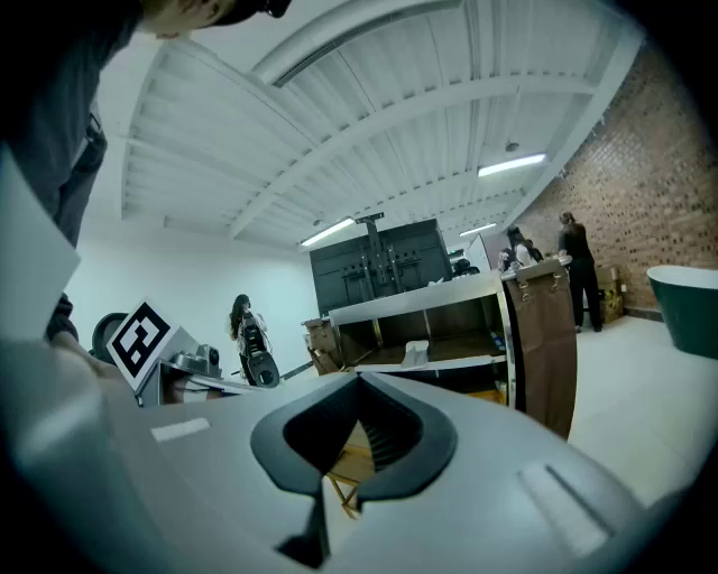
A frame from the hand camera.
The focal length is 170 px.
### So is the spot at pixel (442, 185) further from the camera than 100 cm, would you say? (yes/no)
yes

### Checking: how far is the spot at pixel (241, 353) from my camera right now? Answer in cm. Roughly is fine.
160

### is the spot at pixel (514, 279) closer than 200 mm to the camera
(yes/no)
no

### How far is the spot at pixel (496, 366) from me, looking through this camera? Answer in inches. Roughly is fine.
30

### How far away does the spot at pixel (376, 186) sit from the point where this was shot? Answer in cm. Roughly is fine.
254

